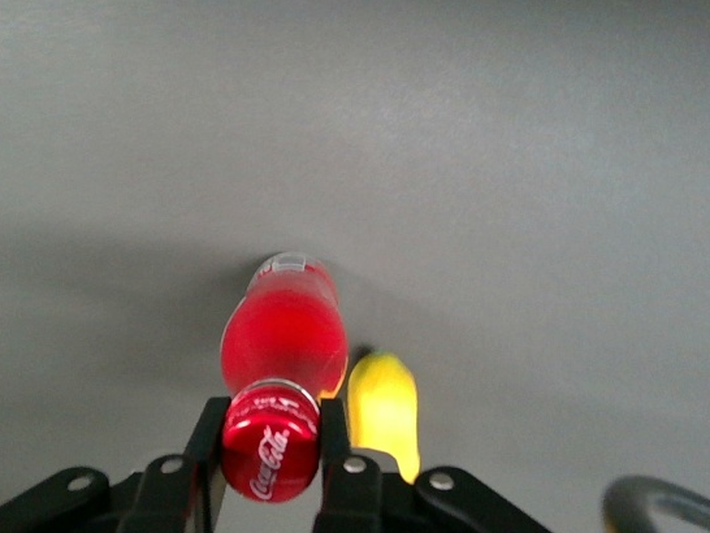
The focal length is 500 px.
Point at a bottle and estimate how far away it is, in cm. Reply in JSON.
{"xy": [284, 339], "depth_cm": 17.5}
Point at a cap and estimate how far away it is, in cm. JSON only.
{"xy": [272, 420], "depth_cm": 12.3}
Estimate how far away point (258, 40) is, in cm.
29.3
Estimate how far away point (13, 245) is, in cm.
31.3
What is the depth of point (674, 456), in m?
0.335
